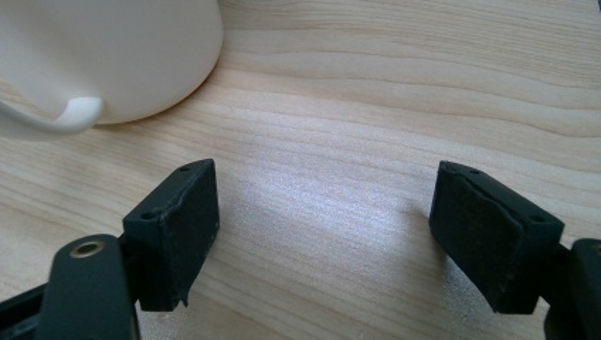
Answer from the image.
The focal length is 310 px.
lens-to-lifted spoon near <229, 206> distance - No lifted spoon in view.
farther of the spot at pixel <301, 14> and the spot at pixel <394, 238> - The spot at pixel <301, 14>.
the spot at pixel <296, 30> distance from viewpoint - 15.0 cm.
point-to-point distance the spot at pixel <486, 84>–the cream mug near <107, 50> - 14.6 cm.
